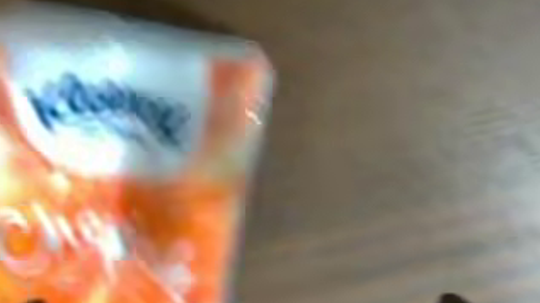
Measured from the camera, pixel (241, 145) is 9.8cm away.
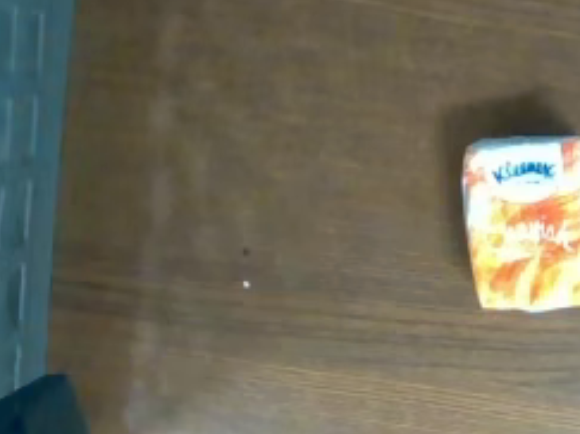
Measured from the camera, pixel (280, 361) is 40.1cm away.
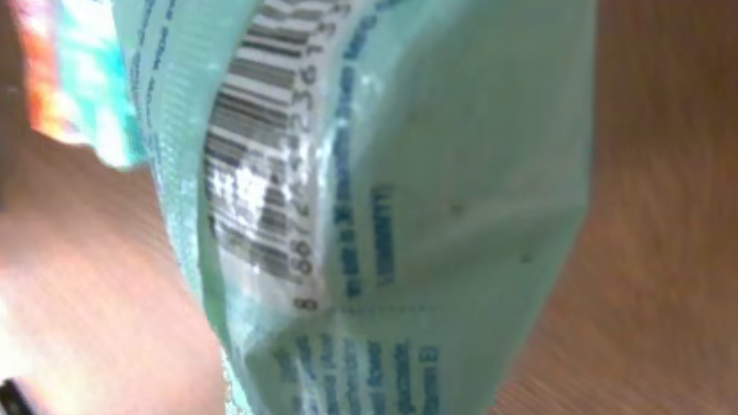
Measured from the camera, pixel (306, 40) is 6.7cm away.
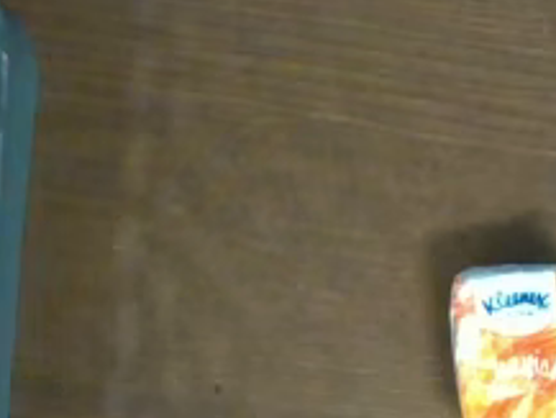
Measured from the camera, pixel (411, 103) is 36.9cm away.
